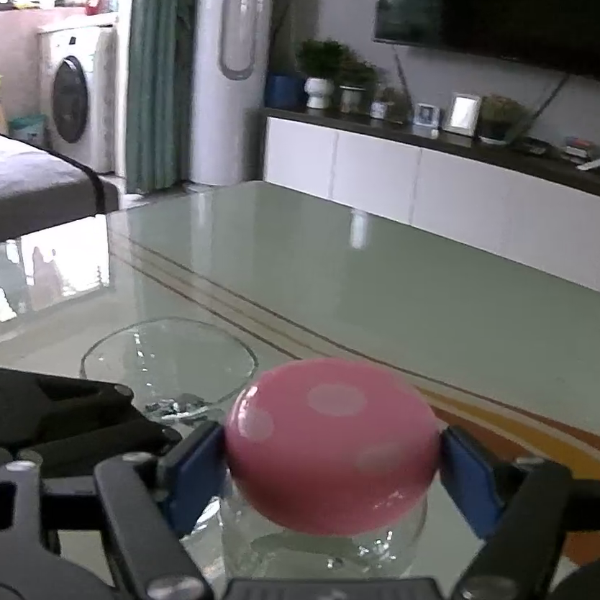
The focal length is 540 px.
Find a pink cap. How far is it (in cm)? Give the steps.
Location: (334, 446)
Endpoints: (226, 442), (439, 451)
Size in the image = sqrt((439 - 226)^2 + (451 - 442)^2) = 213 px
Actual size ≈ 5.2 cm
Depth = focal length * actual size / size in the image = 540 * 5.2 / 213 = 13.2 cm
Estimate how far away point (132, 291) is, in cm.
52.6
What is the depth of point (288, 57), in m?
2.423
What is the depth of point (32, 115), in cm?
281.1
